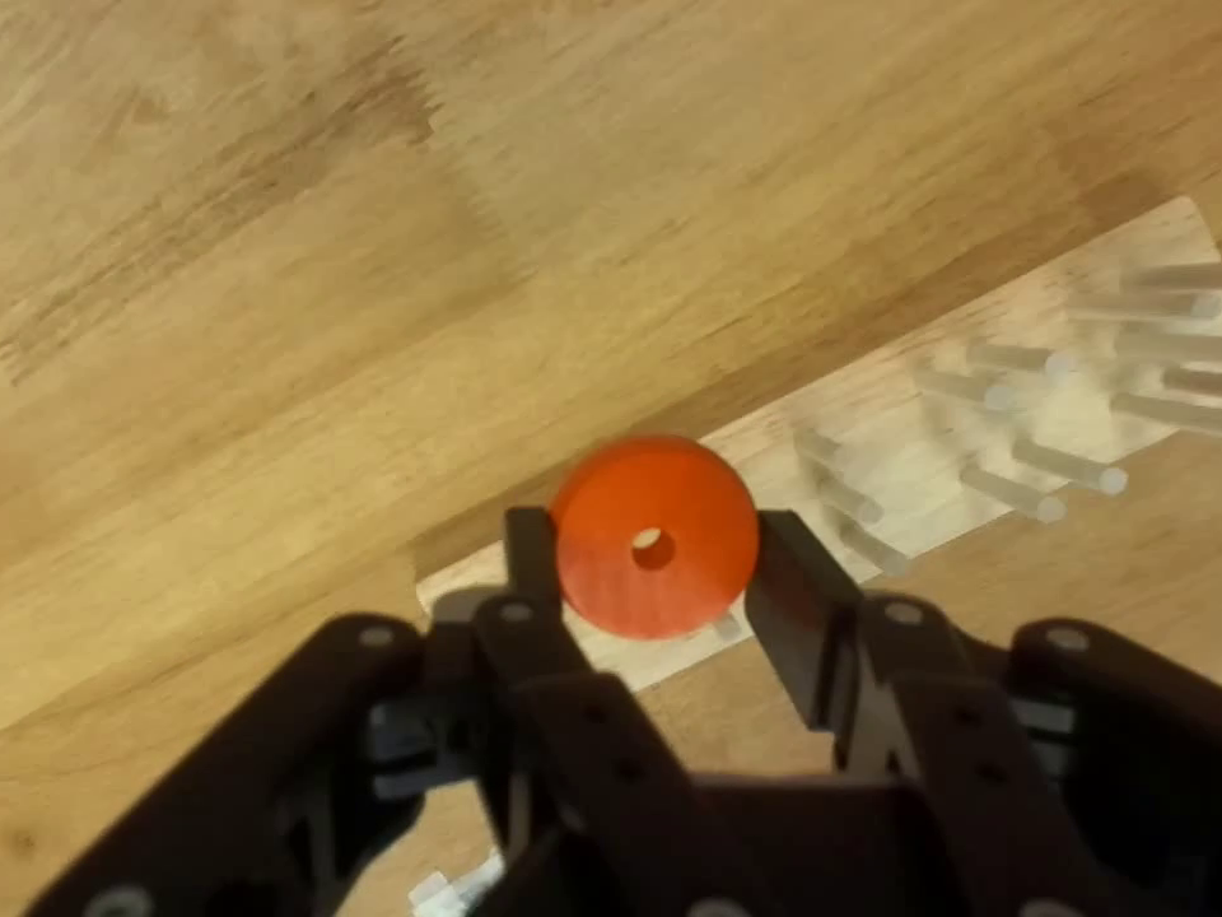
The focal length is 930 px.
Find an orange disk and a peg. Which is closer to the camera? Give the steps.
Orange disk: at (656, 517), depth ≈ 16.0 cm
Peg: at (1022, 498), depth ≈ 21.4 cm
Depths: 16.0 < 21.4
Answer: orange disk
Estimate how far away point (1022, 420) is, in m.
0.235
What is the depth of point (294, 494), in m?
0.254
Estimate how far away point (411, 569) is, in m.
0.257
